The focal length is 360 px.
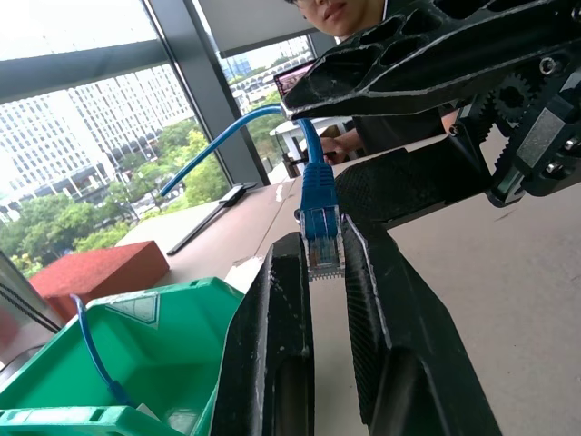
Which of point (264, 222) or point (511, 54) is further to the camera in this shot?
point (264, 222)

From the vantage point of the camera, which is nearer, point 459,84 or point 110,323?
point 459,84

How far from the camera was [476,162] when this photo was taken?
0.126m

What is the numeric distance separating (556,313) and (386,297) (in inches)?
8.86

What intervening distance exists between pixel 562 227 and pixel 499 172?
22.4 centimetres

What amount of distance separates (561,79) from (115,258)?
52.5 cm

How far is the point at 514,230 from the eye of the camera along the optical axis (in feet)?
1.006

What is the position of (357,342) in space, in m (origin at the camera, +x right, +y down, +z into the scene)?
(0.013, 0.024, 0.069)

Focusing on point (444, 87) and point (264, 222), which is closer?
point (444, 87)

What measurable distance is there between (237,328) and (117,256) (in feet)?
1.641

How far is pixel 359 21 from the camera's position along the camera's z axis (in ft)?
2.411

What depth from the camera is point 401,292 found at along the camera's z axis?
0.064 m

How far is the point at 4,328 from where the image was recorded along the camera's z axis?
0.387 m

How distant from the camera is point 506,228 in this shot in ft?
1.026

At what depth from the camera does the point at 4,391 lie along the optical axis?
24.9 cm

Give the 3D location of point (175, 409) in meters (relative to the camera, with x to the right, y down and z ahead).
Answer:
(-0.093, 0.154, 0.286)

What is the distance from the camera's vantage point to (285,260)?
79 millimetres

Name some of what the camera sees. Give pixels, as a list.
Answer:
- blue cable [320,195]
